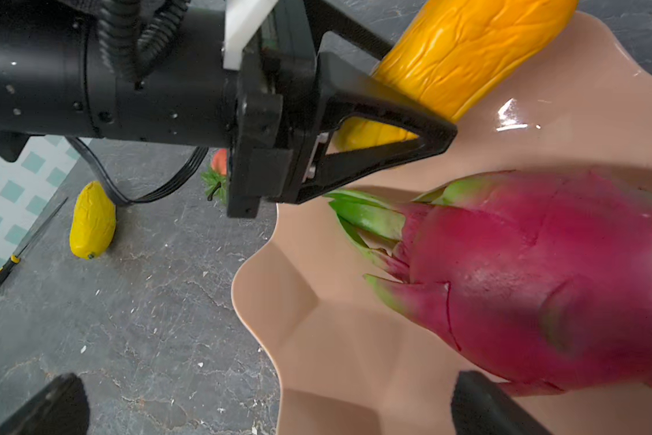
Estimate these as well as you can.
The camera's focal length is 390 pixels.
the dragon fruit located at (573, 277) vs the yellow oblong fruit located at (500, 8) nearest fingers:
The dragon fruit
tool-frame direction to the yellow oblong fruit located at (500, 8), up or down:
Up
